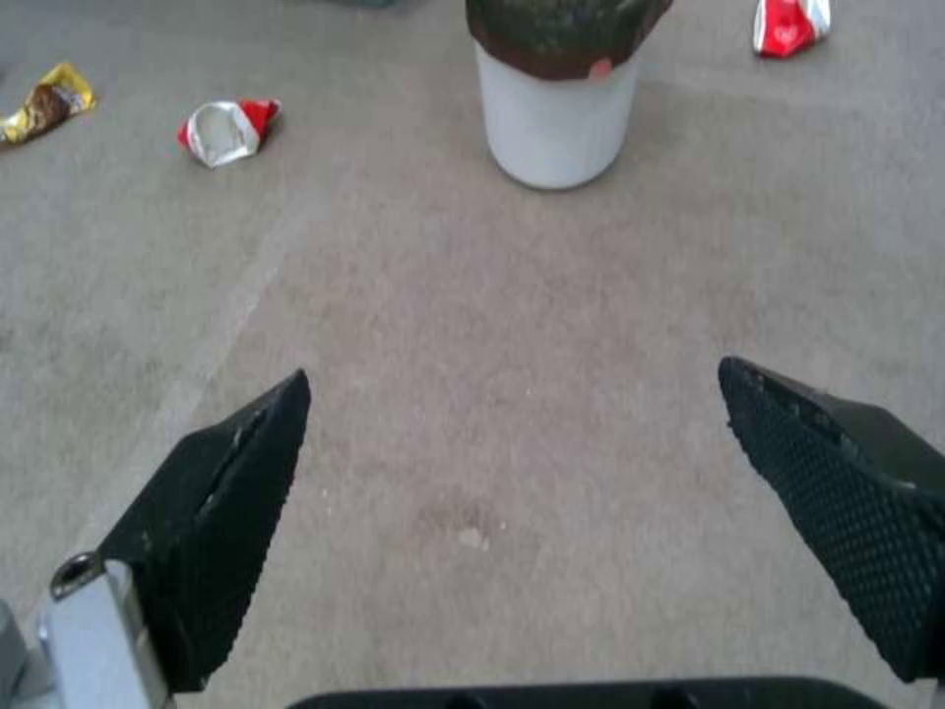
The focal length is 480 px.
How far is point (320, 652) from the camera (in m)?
0.439
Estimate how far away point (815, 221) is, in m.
0.621
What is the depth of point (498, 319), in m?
0.599
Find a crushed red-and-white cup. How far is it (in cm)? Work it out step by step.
Position in the image: (224, 131)
Opposite edges: (183, 144), (279, 112)
Size in the image = sqrt((279 - 183)**2 + (144 - 112)**2) = 101 px
Actual size ~ 16.1 cm
Depth = focal length * actual size / size in the image = 480 * 16.1 / 101 = 76.5 cm
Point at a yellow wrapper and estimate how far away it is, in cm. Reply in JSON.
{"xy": [64, 95], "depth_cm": 93.1}
